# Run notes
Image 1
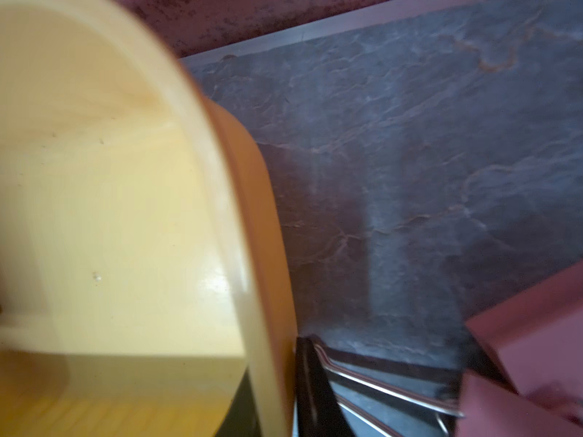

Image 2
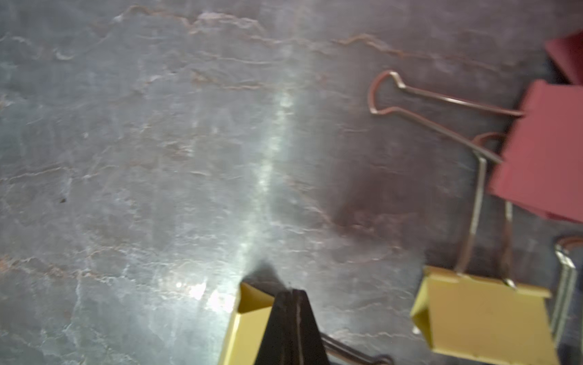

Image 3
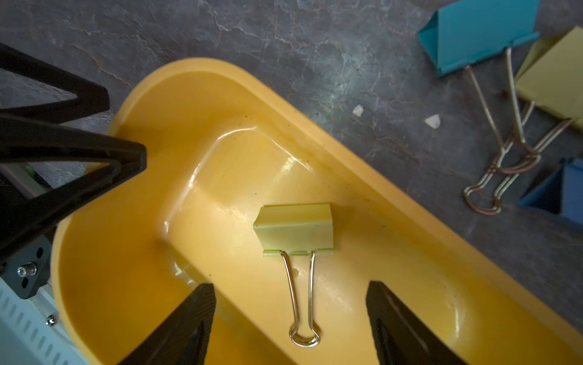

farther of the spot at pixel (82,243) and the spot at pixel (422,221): spot at pixel (82,243)
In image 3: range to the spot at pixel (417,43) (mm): 136
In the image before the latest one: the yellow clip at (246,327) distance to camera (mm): 132
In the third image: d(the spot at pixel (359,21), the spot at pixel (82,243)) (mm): 219
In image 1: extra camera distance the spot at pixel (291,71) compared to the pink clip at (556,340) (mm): 59
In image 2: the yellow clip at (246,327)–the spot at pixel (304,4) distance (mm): 166
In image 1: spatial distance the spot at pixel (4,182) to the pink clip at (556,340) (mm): 272
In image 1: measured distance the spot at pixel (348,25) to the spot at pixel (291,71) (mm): 37
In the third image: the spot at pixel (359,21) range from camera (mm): 142
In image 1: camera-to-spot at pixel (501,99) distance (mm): 108
